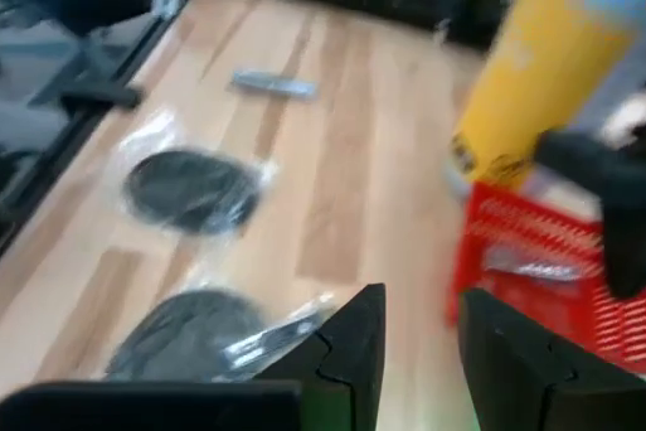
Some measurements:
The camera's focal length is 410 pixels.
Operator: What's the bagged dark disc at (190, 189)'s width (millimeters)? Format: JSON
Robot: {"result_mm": 99}
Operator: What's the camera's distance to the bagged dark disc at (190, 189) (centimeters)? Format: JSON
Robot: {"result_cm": 31.8}
